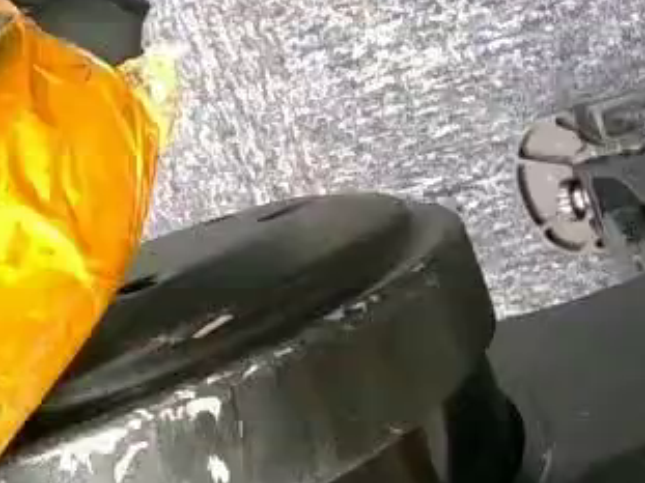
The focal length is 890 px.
1. ok so the point at (621,119) and the point at (218,119), which one is further away from the camera in this shot
point at (218,119)
2. What's the spatial distance between the point at (343,129) and the point at (621,119)? Answer in inches. Round it.
6
3. between the point at (283,152) and the point at (567,353) which is further from camera
point at (283,152)
